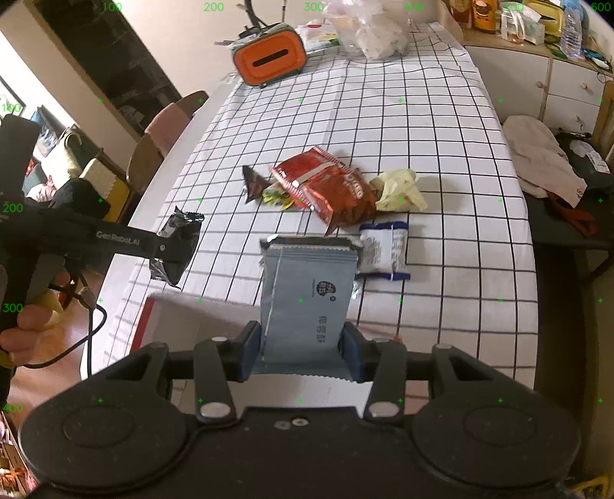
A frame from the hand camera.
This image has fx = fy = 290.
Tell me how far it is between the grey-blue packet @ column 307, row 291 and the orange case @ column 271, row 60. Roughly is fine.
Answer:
Roughly 30 inches in a straight line.
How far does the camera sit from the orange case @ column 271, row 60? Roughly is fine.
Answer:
It's roughly 24 inches from the lens.
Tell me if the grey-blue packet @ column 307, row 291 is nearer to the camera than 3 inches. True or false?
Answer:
false
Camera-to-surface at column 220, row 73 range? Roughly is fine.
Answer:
The depth is 42 inches.
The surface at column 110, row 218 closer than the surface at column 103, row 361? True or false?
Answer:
false
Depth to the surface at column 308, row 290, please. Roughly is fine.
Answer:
Close to 5 inches.
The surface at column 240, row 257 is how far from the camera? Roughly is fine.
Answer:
Around 17 inches.
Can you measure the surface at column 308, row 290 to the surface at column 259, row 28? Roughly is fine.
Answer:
33 inches
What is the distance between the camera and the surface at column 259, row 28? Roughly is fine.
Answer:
24 inches.
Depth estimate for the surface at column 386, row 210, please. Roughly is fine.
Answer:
15 inches.
